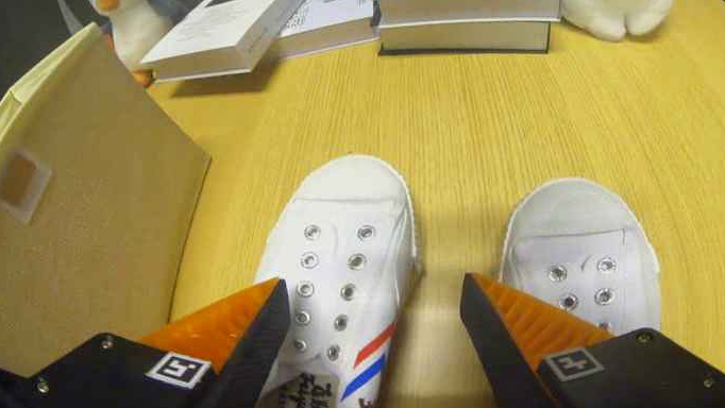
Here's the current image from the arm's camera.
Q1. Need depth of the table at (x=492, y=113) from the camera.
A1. 243 millimetres

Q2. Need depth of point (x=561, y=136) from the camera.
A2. 216 millimetres

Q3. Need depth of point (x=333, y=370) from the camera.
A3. 145 millimetres

